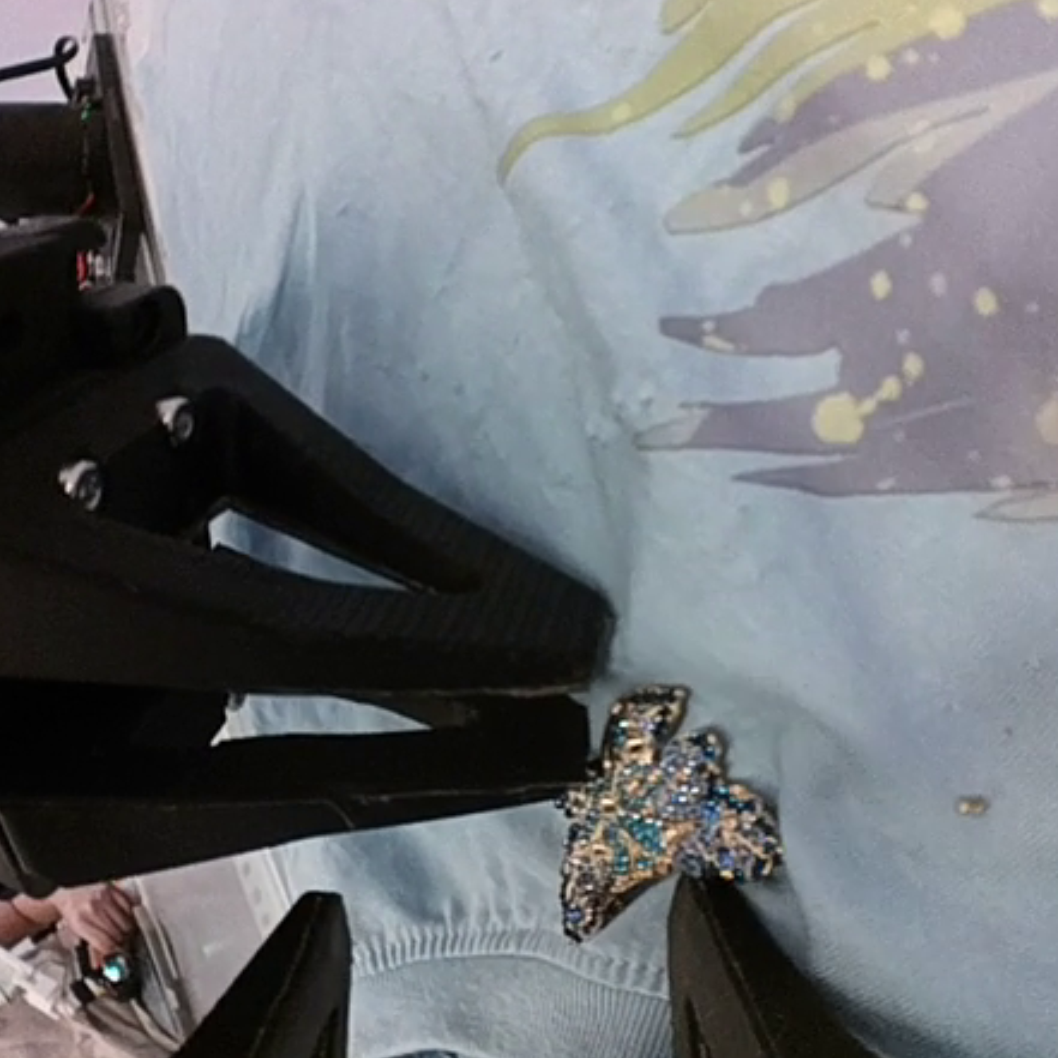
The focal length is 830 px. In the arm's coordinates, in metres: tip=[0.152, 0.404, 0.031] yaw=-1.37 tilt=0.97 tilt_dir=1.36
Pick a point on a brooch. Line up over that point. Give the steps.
Brooch: at (658, 809)
Where the gripper would land: (594, 887)
Error right in the picture ≈ 0.009 m
Error up in the picture ≈ 0.015 m
Picture right, in the arm's axes = (cos(yaw), sin(yaw)) = (cos(-1.37), sin(-1.37)) = (0.199, -0.980)
Picture up, in the arm's axes = (-sin(yaw), cos(yaw)) = (0.980, 0.199)
Move = error right · picture right + error up · picture up = 0.009 · (0.199, -0.980) + 0.015 · (0.980, 0.199) = (0.016, -0.006) m
New position = tip + move = (0.152, 0.404) + (0.016, -0.006) = (0.168, 0.398) m
Length of the move = √(0.016² + (-0.006)²) = 0.017 m
Already lined up (within 0.02 m)? 0.017 < 0.02, so yes
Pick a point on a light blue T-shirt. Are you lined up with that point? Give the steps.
Light blue T-shirt: at (819, 289)
Where the gripper would land: (594, 887)
Error right in the picture ≈ 0.028 m
Error up in the picture ≈ 0.074 m
Picture right, in the arm's axes = (cos(yaw), sin(yaw)) = (cos(-1.37), sin(-1.37)) = (0.199, -0.980)
Picture up, in the arm's axes = (-sin(yaw), cos(yaw)) = (0.980, 0.199)
Move = error right · picture right + error up · picture up = 0.028 · (0.199, -0.980) + 0.074 · (0.980, 0.199) = (0.078, -0.013) m
New position = tip + move = (0.152, 0.404) + (0.078, -0.013) = (0.230, 0.391) m
Length of the move = √(0.078² + (-0.013)²) = 0.079 m
Lined up (within 0.02 m)? 0.079 ≥ 0.02, so no
